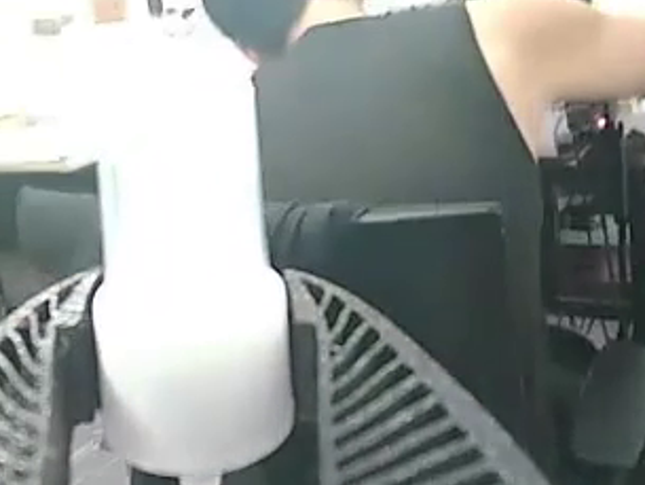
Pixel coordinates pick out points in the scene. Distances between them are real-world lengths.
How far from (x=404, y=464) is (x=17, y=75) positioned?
2.930m

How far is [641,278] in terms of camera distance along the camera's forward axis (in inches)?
48.94

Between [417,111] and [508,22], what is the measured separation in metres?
0.144

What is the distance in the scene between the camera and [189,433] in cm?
12.3

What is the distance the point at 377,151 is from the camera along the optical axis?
2.815ft

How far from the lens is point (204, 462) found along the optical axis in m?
0.124

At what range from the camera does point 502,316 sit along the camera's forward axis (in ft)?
2.511

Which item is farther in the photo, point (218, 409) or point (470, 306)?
point (470, 306)

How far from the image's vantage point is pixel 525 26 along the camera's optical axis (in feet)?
3.025

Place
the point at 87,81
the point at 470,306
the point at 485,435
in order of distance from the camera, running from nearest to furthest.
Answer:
1. the point at 485,435
2. the point at 470,306
3. the point at 87,81

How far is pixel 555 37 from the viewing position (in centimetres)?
93.5

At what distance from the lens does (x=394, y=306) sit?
0.741m

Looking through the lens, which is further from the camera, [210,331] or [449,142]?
[449,142]

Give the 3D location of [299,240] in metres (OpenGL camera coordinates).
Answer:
(-0.018, 0.002, -0.731)

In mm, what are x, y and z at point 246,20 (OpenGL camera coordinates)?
(-83, 244, -1035)

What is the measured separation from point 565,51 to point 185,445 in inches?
34.70

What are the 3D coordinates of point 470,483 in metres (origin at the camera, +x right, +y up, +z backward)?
(0.013, -0.022, -0.093)

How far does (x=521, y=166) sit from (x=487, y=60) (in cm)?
10.3

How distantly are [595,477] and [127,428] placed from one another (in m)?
0.989

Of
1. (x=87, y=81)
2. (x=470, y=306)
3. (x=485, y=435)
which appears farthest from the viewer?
(x=87, y=81)

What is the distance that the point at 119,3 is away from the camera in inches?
105.20

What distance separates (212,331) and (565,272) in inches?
47.89

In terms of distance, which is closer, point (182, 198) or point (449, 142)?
point (182, 198)
